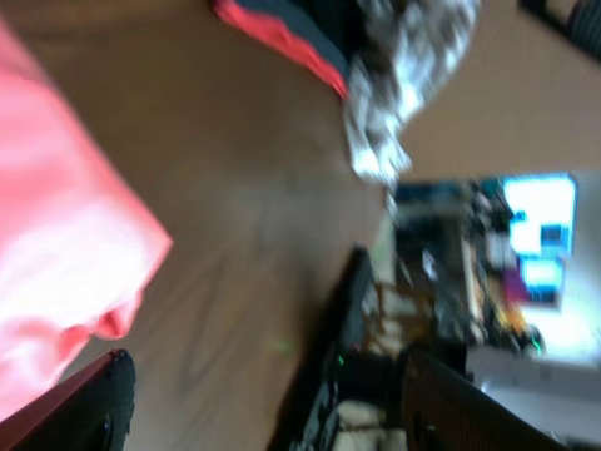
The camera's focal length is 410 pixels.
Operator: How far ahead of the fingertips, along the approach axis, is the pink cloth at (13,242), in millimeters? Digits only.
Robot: 61
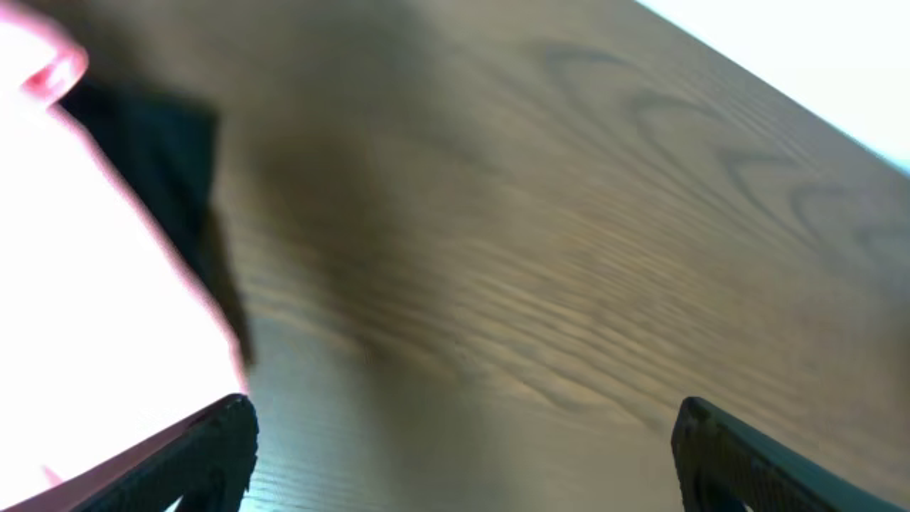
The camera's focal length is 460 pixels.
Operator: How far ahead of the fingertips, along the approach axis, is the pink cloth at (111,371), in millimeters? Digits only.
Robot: 83
